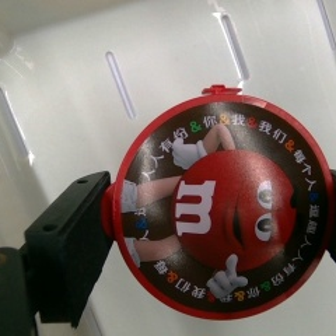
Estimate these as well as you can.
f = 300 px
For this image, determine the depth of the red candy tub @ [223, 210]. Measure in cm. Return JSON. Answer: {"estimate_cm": 7.5}
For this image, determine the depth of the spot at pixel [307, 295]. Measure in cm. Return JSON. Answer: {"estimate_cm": 16.8}
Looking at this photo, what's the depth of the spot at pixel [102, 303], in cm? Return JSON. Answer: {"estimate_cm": 16.0}
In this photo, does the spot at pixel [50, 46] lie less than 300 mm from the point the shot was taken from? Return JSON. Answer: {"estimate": true}
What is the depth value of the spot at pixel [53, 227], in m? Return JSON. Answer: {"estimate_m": 0.069}
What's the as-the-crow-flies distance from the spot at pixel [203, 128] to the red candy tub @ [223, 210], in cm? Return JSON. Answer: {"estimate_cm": 2.1}
